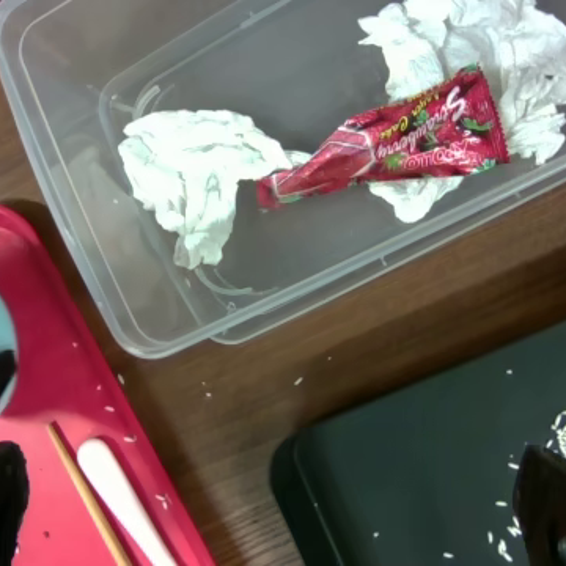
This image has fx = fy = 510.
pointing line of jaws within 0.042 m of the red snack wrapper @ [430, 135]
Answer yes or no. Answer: No.
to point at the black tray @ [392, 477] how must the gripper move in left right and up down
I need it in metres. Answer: Right 0.070 m, then down 0.157 m.
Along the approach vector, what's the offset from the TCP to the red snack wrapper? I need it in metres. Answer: 0.207 m.
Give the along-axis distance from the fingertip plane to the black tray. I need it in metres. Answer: 0.153 m.
